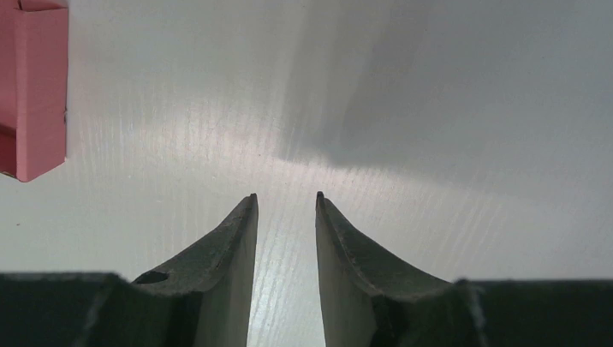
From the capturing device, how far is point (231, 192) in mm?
183

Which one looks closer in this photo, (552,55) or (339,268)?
(339,268)

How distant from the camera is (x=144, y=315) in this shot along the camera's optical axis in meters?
0.040

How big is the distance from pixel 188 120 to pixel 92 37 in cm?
5.5

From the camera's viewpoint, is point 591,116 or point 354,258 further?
point 591,116

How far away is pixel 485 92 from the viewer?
5.61 inches

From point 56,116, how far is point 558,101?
0.711 ft

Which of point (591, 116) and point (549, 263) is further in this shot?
point (549, 263)

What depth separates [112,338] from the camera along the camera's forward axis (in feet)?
0.110

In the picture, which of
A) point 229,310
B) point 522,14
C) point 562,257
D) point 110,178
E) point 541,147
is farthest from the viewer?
point 110,178

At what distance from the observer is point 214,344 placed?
2.47 inches

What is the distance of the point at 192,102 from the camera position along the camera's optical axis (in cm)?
16.3

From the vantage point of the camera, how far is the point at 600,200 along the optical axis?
155 mm

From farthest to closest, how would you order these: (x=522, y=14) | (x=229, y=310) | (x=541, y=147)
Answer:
(x=541, y=147) → (x=522, y=14) → (x=229, y=310)

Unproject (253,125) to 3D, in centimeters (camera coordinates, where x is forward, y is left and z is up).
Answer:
(16.4, 2.4, 2.2)

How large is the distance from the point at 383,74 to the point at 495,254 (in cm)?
10.0

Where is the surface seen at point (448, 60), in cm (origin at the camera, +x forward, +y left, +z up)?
(13.9, -5.3, 4.3)

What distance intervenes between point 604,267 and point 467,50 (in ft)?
0.387

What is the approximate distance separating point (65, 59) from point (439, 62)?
16.3 centimetres

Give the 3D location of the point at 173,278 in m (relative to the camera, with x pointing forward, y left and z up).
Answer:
(0.070, 0.026, -0.020)

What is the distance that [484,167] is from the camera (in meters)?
0.156

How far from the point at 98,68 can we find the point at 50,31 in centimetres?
2.3

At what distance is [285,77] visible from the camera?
0.152 metres
